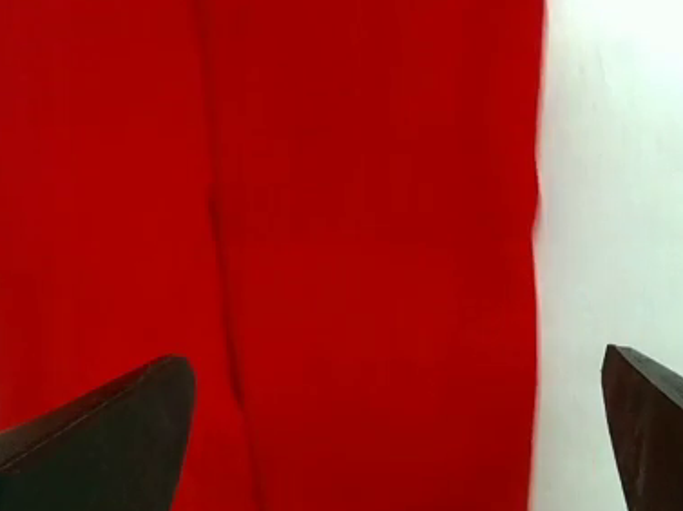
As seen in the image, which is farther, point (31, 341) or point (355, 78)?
point (31, 341)

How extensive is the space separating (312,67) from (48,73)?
11.4cm

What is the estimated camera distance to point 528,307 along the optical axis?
0.248 metres

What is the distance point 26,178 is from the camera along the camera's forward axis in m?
0.312

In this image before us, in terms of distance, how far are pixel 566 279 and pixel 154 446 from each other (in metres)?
0.159

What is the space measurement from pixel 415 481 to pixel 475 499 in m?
0.023

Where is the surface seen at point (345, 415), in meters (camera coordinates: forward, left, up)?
(0.273, -0.002, -0.061)

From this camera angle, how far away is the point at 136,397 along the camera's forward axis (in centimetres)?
12.4

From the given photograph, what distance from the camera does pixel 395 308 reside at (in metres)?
0.263

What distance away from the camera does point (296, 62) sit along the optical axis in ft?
0.874

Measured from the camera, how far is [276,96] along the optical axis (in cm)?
27.1

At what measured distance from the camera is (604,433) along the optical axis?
0.243 meters

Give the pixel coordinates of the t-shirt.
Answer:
[258,198]

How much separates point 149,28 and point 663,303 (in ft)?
0.709

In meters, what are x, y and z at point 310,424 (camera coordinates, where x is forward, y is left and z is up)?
(0.278, 0.011, -0.065)

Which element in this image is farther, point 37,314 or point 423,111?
point 37,314

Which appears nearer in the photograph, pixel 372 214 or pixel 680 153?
pixel 680 153

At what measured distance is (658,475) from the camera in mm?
110
